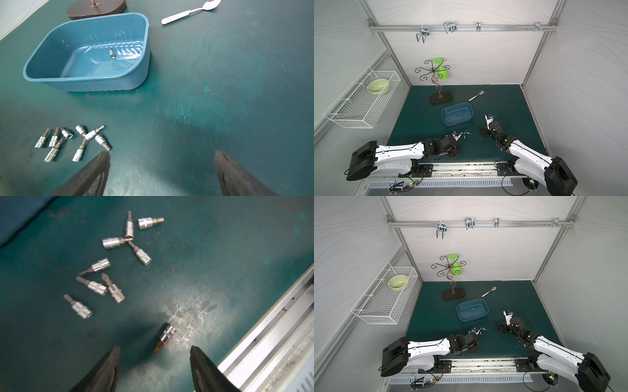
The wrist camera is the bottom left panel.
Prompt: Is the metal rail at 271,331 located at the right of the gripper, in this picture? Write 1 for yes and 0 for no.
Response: 1

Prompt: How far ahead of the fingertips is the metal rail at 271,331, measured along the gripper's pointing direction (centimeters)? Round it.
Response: About 5 cm

